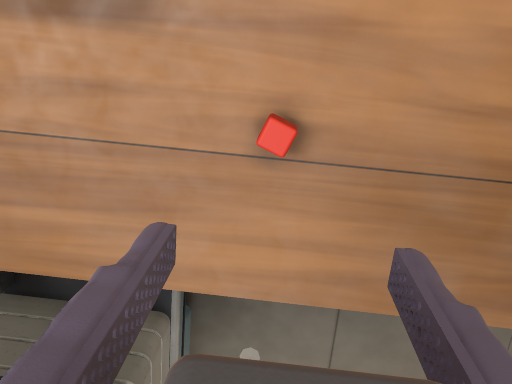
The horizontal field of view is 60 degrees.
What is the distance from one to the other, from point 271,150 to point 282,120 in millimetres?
24

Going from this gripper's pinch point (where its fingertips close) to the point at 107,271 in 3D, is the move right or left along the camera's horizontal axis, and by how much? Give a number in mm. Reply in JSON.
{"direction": "left", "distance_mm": 53}

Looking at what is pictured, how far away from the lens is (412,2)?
1.012 feet

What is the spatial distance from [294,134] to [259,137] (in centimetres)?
2.6

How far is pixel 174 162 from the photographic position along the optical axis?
0.357m

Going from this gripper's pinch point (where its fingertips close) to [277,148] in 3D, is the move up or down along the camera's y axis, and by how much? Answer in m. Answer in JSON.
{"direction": "up", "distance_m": 0.056}

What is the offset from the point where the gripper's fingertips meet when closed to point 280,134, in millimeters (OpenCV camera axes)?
(8, -66, 153)

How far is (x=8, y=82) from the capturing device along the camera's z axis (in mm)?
346

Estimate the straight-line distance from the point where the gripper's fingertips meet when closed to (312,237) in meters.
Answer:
0.206

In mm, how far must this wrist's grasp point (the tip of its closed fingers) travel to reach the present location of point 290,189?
193

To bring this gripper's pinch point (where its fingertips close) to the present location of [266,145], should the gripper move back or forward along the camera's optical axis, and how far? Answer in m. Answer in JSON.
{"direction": "forward", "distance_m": 0.156}

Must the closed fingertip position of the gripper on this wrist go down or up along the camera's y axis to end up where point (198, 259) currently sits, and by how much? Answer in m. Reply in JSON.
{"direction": "down", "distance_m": 0.035}

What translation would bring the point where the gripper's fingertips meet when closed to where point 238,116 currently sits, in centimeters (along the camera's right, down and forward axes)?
(-2.4, -8.3, 17.5)

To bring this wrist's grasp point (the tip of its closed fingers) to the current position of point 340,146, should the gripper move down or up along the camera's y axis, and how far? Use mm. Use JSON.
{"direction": "up", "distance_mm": 60}

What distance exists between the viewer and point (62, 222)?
381 millimetres

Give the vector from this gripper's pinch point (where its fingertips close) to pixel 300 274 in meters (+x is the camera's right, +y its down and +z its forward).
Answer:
(0.028, 0.047, 0.214)

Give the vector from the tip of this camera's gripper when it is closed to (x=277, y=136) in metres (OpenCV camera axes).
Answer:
(0.006, -0.064, 0.154)

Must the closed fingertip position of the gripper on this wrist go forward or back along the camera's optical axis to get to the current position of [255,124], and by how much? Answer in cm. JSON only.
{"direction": "forward", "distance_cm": 17.6}

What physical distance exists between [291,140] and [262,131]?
22mm

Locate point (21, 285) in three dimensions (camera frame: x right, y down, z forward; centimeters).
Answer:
(-56.7, 22.6, 106.5)
